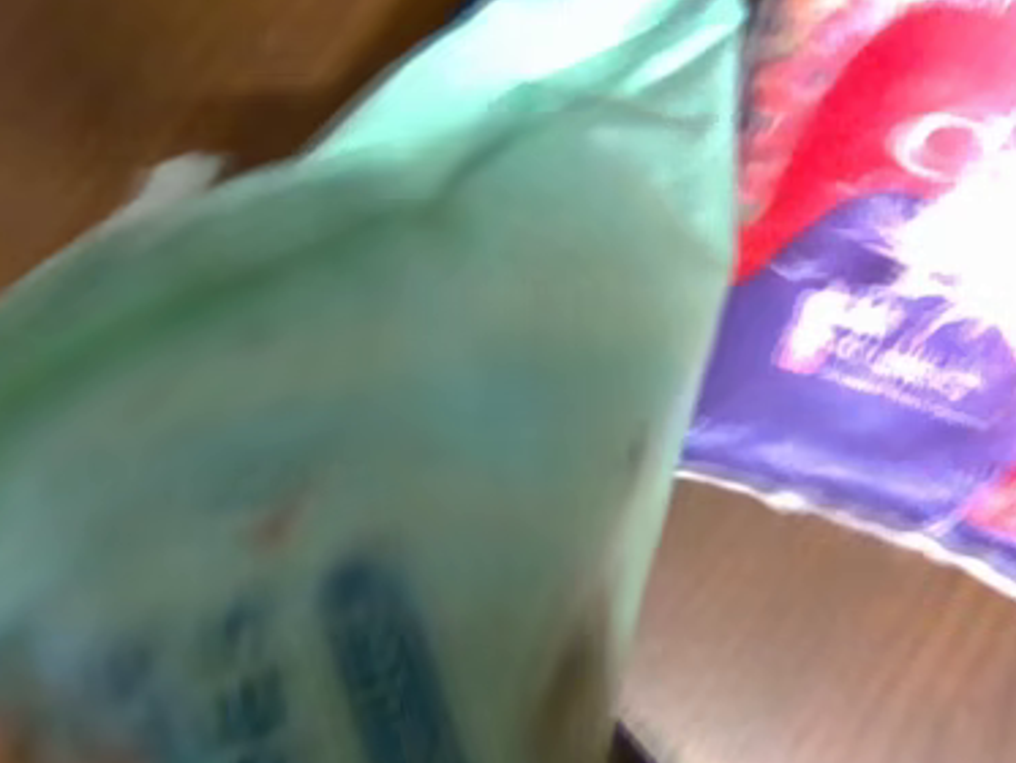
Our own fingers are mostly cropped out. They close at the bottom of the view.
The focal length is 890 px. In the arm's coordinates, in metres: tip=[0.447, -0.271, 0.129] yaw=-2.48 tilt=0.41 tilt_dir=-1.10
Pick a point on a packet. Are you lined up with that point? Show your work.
Packet: at (984, 391)
Going straight down, the gripper lands at: (351, 545)
Gap right in the picture ≈ 0.128 m
Gap up in the picture ≈ 0.040 m
Picture right, in the arm's axes = (cos(yaw), sin(yaw)) = (cos(-2.48), sin(-2.48)) = (-0.789, -0.614)
Picture up, in the arm's axes = (-sin(yaw), cos(yaw)) = (0.614, -0.789)
Move = gap right · picture right + gap up · picture up = 0.128 · (-0.789, -0.614) + 0.040 · (0.614, -0.789) = (-0.076, -0.110) m
New position = tip + move = (0.447, -0.271) + (-0.076, -0.110) = (0.371, -0.381) m
Length of the move = √((-0.076)² + (-0.110)²) = 0.134 m
Lined up (within 0.02 m)? 0.134 ≥ 0.02, so no
